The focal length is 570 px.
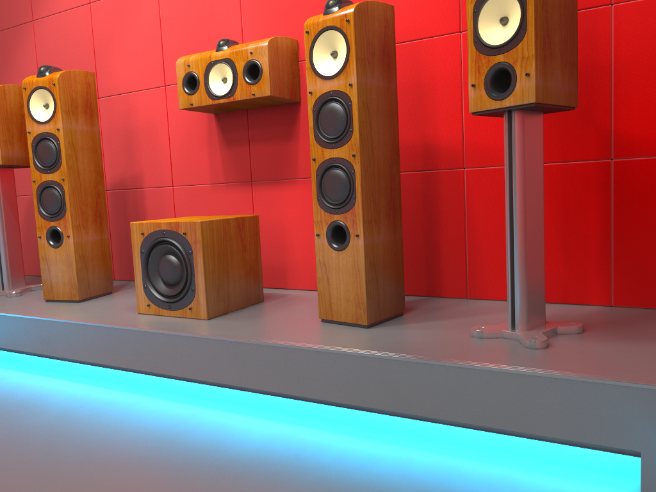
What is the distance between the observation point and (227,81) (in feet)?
7.84

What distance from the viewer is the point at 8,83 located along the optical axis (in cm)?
346

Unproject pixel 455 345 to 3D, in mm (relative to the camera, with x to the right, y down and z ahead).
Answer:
(355, 277, 1577)

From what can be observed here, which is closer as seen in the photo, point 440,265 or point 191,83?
point 440,265

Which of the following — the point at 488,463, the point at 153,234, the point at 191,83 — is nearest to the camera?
the point at 488,463

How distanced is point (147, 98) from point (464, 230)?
177 cm

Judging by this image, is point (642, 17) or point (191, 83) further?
point (191, 83)

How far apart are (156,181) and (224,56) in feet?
2.86

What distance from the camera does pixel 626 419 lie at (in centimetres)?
124

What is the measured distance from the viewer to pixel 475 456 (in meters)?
1.46

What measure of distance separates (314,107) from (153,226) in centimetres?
77

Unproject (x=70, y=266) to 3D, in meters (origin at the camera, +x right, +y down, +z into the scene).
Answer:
(-1.14, 0.09, 2.52)

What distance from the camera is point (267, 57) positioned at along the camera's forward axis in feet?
7.38

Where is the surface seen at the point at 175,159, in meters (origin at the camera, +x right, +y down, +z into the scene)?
(-0.77, -0.44, 2.86)

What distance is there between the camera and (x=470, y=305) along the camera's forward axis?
2.08 metres

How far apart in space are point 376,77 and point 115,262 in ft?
6.58

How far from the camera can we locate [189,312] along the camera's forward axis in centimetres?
209

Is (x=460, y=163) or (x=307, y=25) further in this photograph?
(x=460, y=163)

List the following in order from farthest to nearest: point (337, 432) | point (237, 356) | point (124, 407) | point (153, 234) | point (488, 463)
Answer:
point (153, 234) → point (124, 407) → point (237, 356) → point (337, 432) → point (488, 463)

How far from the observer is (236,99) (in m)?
2.35

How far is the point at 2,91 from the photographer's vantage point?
9.00 feet

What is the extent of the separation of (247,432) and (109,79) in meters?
2.19

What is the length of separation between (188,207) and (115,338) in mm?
969
